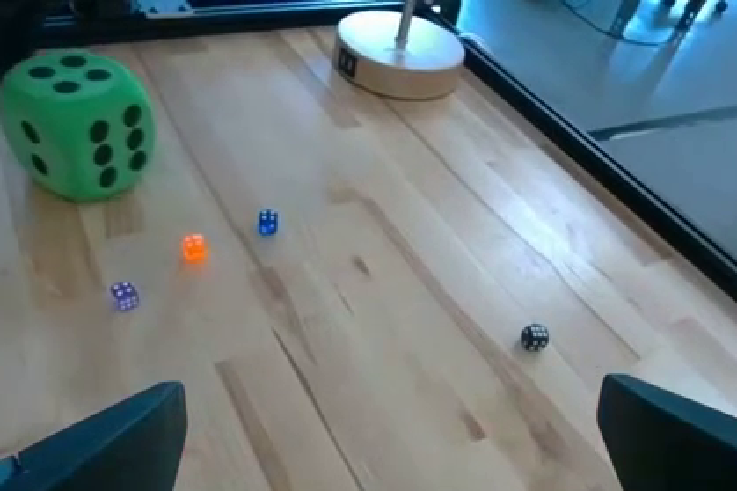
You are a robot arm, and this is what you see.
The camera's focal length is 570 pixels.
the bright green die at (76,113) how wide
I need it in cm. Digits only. 9.7
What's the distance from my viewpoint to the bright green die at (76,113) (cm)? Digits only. 36.9
